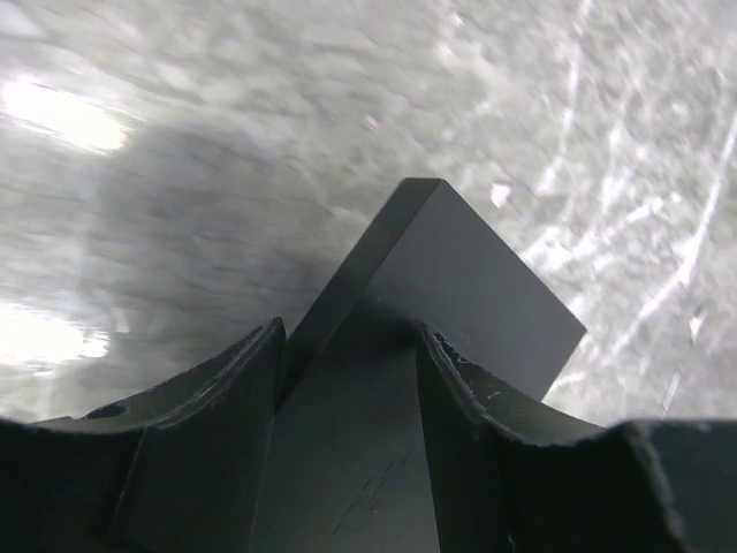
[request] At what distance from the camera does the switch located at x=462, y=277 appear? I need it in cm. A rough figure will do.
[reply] The range from the camera to the switch located at x=462, y=277 is 15cm.
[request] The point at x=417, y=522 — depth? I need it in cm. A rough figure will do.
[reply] In this image, the depth of the point at x=417, y=522 is roughly 17cm.
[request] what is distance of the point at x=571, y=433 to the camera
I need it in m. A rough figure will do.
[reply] The z-distance from the camera to the point at x=571, y=433 is 0.07m.
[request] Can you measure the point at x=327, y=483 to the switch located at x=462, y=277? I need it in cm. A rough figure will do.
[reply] The switch located at x=462, y=277 lies at a distance from the point at x=327, y=483 of about 8cm.
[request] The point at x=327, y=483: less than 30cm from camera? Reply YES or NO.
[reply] YES
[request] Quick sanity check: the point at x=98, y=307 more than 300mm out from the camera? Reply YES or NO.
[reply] NO
